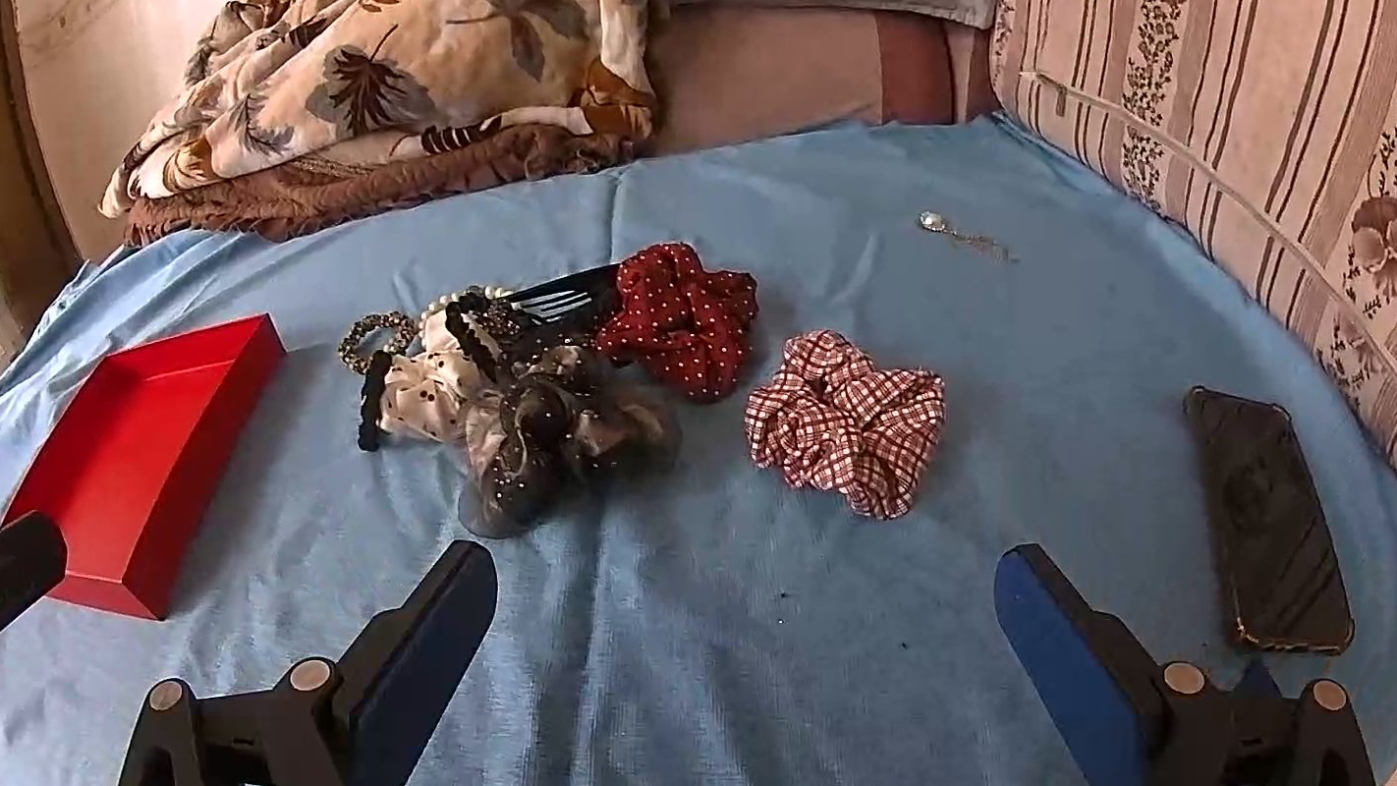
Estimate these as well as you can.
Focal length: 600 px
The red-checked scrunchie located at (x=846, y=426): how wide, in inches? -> Around 3.2in
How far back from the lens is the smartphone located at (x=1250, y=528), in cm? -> Around 19.8cm
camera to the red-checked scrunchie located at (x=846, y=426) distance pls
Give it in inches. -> Around 9.2in
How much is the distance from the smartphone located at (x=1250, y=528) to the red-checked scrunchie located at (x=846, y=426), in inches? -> Around 7.9in
